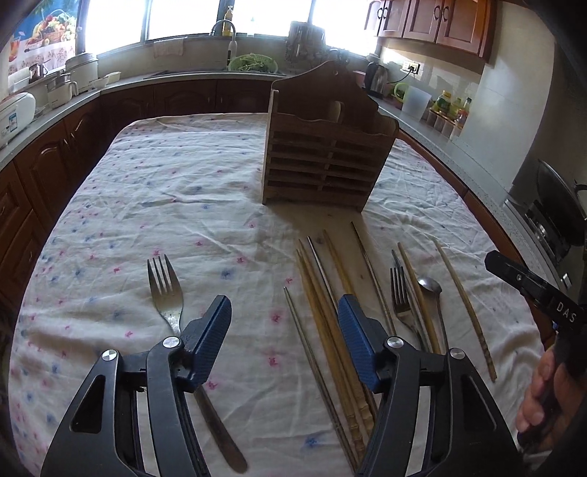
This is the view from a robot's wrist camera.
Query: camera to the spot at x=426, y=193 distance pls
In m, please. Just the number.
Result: 0.39
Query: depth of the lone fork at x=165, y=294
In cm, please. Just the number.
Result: 17
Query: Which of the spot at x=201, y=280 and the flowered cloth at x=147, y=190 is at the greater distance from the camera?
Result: flowered cloth at x=147, y=190
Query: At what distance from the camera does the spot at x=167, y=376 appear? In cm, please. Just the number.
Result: 6
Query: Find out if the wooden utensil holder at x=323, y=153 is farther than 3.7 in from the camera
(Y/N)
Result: Y
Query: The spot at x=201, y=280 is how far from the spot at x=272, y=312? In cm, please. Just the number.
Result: 7
